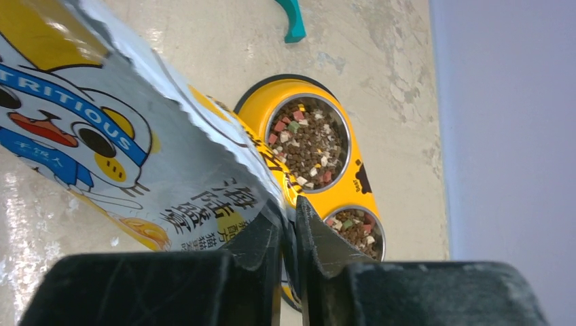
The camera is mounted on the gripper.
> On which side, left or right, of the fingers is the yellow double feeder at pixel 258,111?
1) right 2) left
2)
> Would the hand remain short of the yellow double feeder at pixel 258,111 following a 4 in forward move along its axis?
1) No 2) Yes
2)
